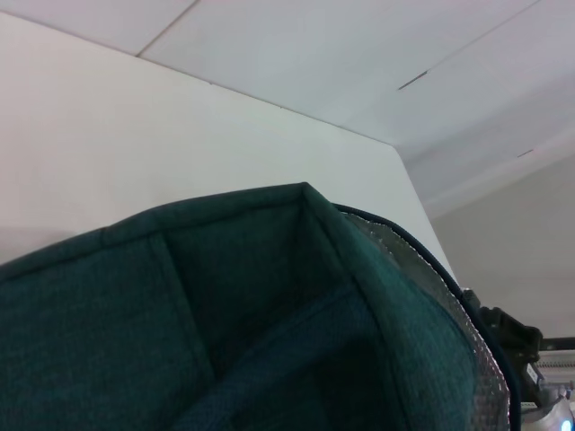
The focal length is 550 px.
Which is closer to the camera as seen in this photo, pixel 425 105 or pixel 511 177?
pixel 425 105

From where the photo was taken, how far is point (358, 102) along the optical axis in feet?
2.526

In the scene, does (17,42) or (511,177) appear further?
(511,177)

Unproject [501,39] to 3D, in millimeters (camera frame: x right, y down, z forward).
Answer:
(288, -236, 726)

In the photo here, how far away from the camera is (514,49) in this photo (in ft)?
2.529

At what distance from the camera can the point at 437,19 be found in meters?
0.623

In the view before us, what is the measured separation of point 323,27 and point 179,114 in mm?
176

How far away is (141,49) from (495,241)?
1477mm

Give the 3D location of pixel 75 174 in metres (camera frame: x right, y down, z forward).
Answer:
(-0.146, -0.031, 0.389)

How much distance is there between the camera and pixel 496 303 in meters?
1.727

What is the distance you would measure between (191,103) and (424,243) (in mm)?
525

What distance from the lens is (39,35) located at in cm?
42.1

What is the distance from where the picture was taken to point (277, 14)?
517 mm

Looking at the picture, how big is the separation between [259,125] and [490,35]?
0.326m

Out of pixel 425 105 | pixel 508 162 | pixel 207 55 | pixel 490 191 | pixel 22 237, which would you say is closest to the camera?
pixel 22 237

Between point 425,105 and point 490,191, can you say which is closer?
point 425,105

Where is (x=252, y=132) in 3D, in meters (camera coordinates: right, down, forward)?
(-0.033, -0.097, 0.618)

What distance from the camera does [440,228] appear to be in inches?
70.96

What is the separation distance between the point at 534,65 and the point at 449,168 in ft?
1.460

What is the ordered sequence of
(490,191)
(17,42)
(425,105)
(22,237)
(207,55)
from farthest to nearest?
1. (490,191)
2. (425,105)
3. (207,55)
4. (17,42)
5. (22,237)

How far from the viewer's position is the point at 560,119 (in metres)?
1.202

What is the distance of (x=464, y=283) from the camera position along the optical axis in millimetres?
1773

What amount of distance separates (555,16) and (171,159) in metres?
0.548
